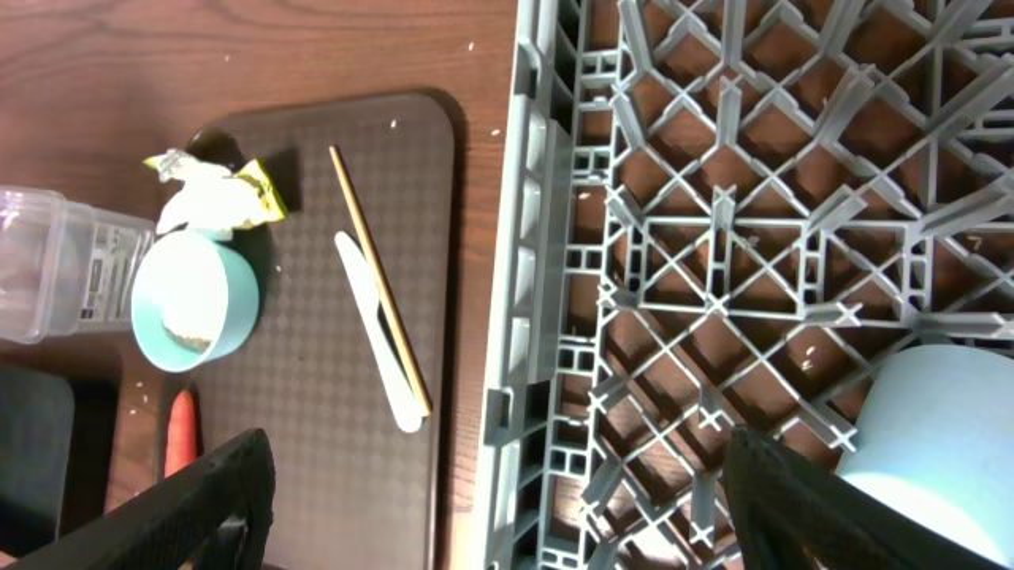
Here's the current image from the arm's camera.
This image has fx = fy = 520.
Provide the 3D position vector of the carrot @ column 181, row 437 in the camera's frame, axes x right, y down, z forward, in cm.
(-29.5, 14.3, 46.9)

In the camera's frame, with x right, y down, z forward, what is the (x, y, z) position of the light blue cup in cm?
(-27.2, -1.1, 45.4)

